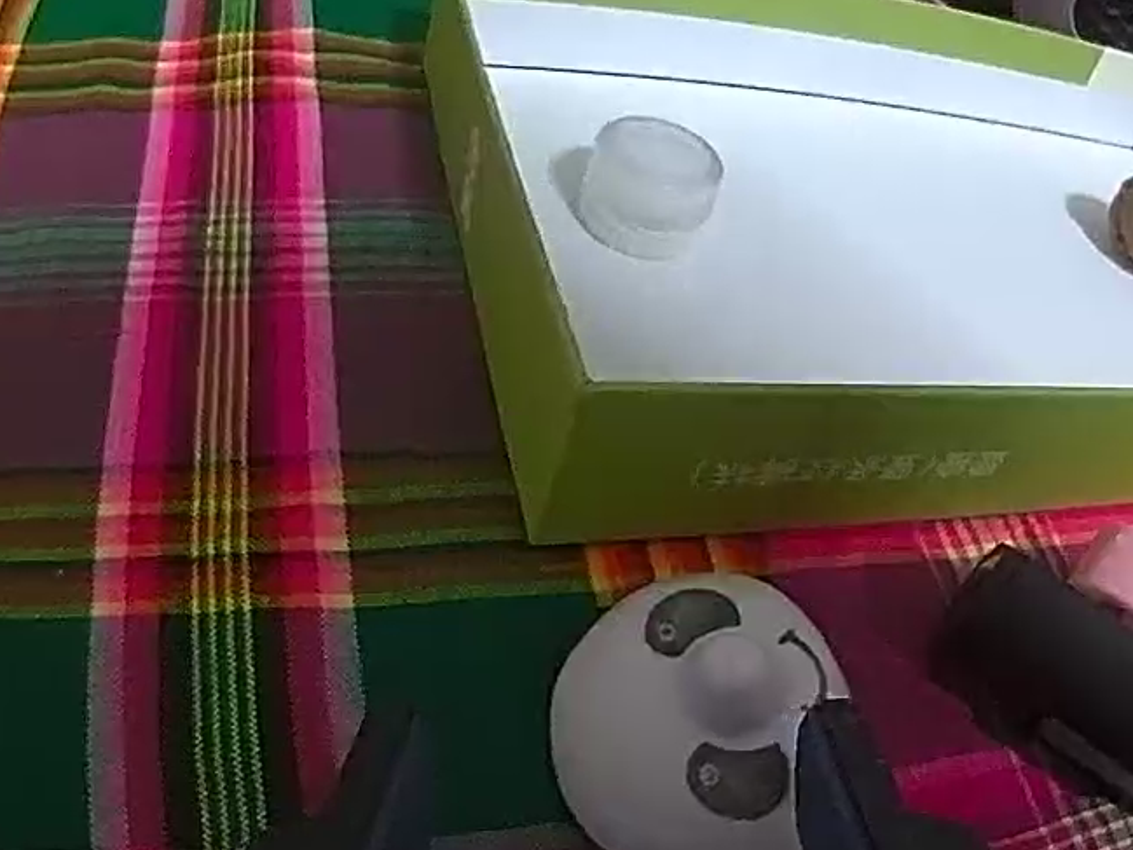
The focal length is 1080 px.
1. What's farther from the viewpoint: the grey panda-face dome at (702,737) or the translucent jar at (653,184)?
A) the translucent jar
B) the grey panda-face dome
A)
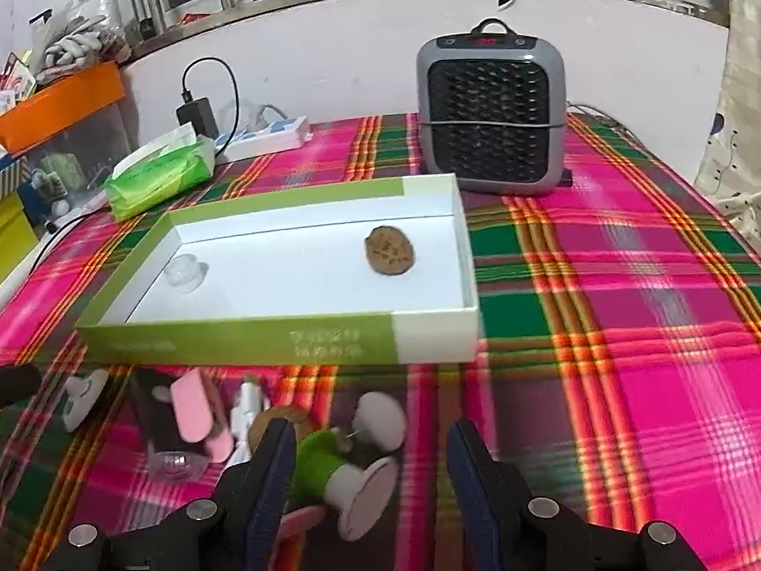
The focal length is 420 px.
2. What's farther from the viewpoint: the grey heater at (488,116) or the green spool at (327,466)?
A) the green spool
B) the grey heater
B)
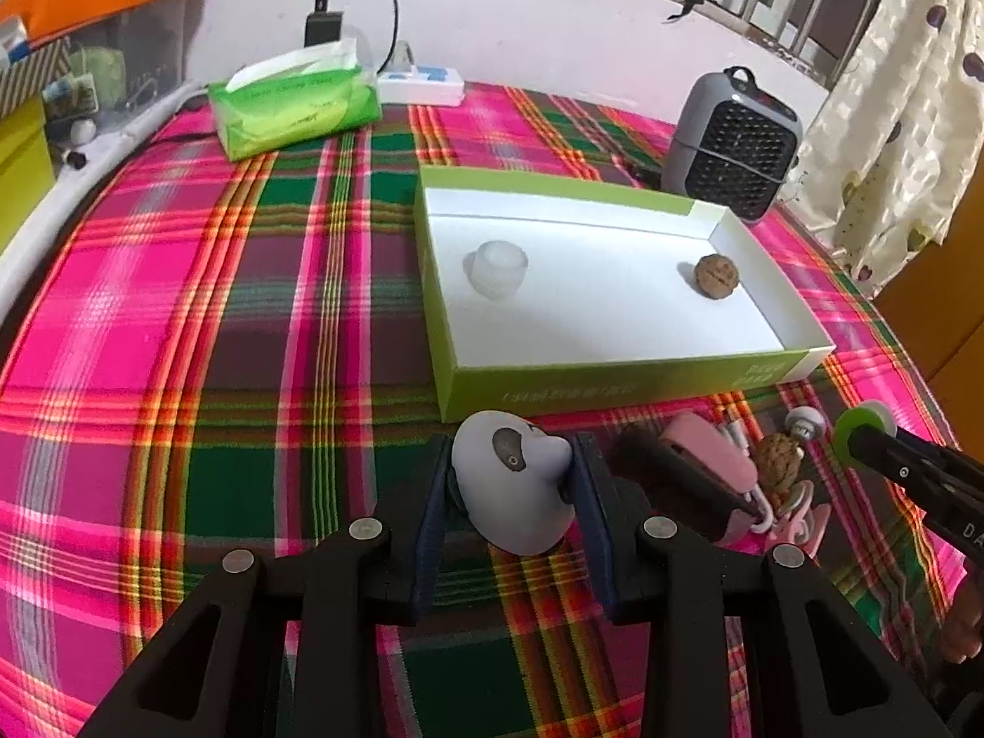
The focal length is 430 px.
3. What's farther from the viewpoint: the tissue pack at (293,103) or the tray at (756,382)?
A) the tissue pack
B) the tray
A)
